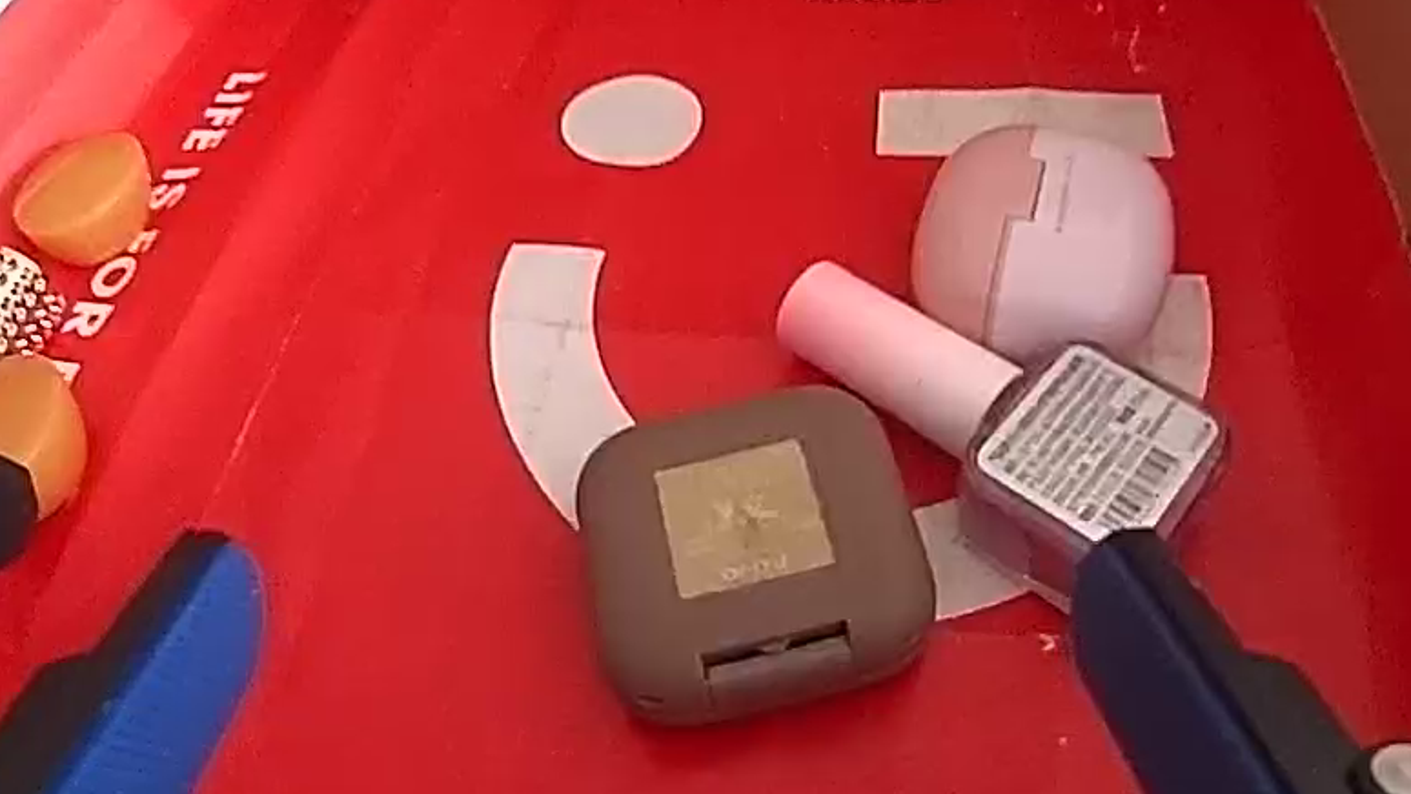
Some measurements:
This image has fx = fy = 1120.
would the brown compact be more than 0.02 m across
Answer: yes
Can you measure the brown compact located at (x=756, y=554) to the pink nail polish bottle located at (x=1071, y=448)? (Unit: metres) Digits only.
Answer: 0.048
